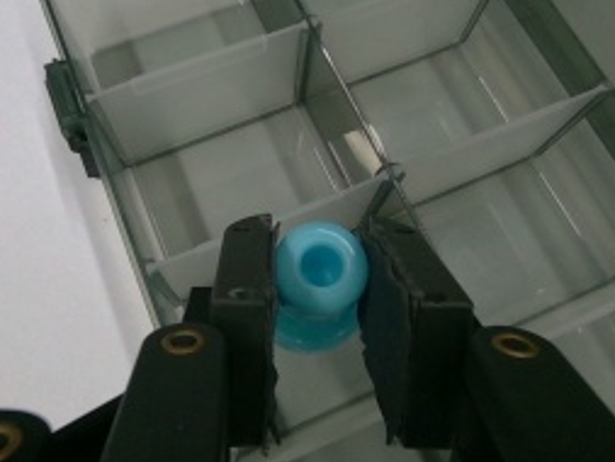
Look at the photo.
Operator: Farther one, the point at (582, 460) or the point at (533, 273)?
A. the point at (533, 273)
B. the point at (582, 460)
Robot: A
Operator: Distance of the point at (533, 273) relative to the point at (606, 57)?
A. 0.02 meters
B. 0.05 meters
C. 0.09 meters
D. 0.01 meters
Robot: C
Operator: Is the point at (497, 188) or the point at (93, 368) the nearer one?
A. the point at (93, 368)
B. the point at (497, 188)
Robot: A
